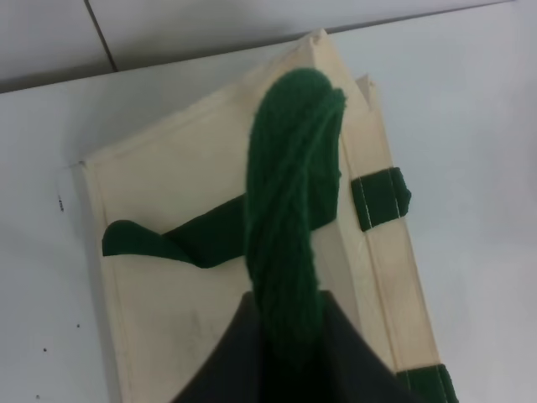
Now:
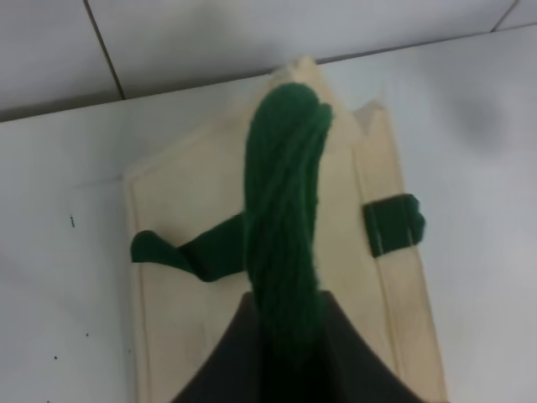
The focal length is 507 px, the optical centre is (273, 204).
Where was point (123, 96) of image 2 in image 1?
[115, 69]
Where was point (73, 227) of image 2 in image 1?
[61, 211]
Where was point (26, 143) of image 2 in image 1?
[10, 118]
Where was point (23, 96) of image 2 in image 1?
[7, 67]
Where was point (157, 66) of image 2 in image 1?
[152, 35]
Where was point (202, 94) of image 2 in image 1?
[201, 66]
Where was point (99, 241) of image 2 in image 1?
[89, 226]
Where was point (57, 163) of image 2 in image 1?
[44, 141]
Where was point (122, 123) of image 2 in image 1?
[113, 98]
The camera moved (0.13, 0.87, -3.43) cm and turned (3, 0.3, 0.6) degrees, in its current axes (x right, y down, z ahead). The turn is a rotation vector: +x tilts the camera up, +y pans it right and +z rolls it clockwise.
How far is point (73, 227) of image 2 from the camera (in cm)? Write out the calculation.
In image 1: (61, 211)
Lens distortion: small
Corrected for the turn = (61, 211) rotated by (-3, -0.3, -0.6) degrees = (58, 240)
Parallax in x = 58 - 73 = -15 px
Pixels from centre = 58 - 273 = -215 px
Depth = (focal length × move right - pixels from centre × move ahead) / parallax = (507 × 0.13 - (-215) × (-3.43)) / (-15) = (65.91 - 737.45) / (-15) = -671.54 / (-15) = 44.8 cm
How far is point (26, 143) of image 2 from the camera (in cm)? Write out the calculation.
In image 1: (10, 118)
Lens distortion: small
Corrected for the turn = (10, 118) rotated by (-3, -0.3, -0.6) degrees = (8, 148)
Parallax in x = 8 - 26 = -18 px
Pixels from centre = 8 - 273 = -265 px
Depth = (focal length × move right - pixels from centre × move ahead) / parallax = (507 × 0.13 - (-265) × (-3.43)) / (-18) = (65.91 - 908.95) / (-18) = -843.04 / (-18) = 46.8 cm
